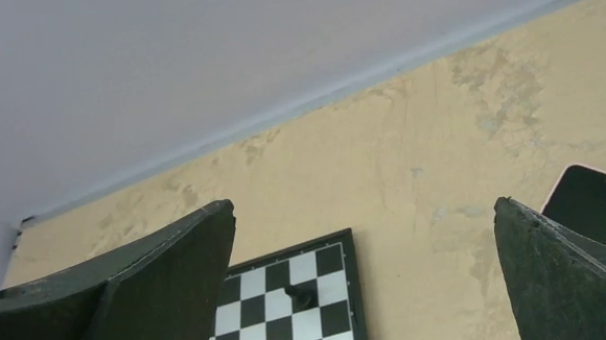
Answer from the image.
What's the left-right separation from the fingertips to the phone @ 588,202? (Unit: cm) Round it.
right: 24 centimeters
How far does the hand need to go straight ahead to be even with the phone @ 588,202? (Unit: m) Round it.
0.21 meters
